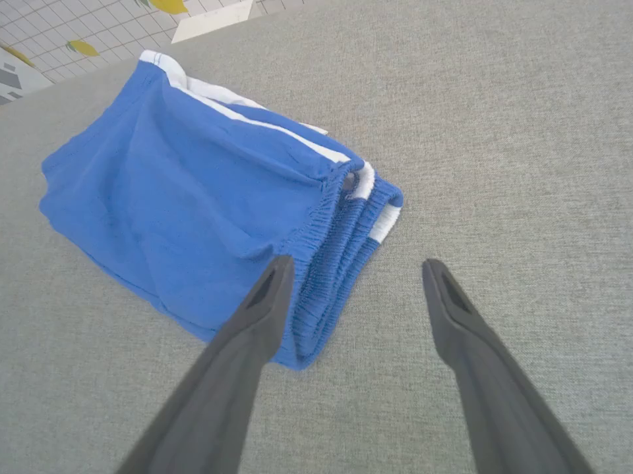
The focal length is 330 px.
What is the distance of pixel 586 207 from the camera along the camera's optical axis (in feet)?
0.488

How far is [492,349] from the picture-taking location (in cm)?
6.7

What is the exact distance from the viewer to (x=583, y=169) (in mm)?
156

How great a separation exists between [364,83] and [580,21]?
0.149m

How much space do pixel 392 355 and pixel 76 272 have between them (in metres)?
0.248

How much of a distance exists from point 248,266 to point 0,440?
24.7cm

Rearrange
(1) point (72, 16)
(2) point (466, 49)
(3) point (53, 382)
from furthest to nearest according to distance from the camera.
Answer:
1. (1) point (72, 16)
2. (3) point (53, 382)
3. (2) point (466, 49)

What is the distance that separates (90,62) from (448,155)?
1.228 meters

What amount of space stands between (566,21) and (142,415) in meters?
0.374

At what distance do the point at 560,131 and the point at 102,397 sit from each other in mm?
324

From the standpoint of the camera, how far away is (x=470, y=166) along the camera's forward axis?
17.9cm

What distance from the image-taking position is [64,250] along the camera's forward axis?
279mm

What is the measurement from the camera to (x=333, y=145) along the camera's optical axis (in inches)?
7.65

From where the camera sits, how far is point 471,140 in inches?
7.29

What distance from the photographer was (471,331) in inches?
2.84

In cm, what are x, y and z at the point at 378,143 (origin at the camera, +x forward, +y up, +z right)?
(20.8, 6.1, 4.0)

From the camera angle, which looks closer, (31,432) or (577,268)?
(577,268)

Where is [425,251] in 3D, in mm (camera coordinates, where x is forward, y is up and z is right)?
(171, -8, 59)

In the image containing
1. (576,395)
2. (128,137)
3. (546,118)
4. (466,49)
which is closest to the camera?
(576,395)

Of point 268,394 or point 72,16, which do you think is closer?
point 268,394

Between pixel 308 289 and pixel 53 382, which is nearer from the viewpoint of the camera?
pixel 308 289

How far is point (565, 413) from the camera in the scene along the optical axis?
0.127m

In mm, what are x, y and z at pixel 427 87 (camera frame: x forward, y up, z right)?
(213, 101, 75)
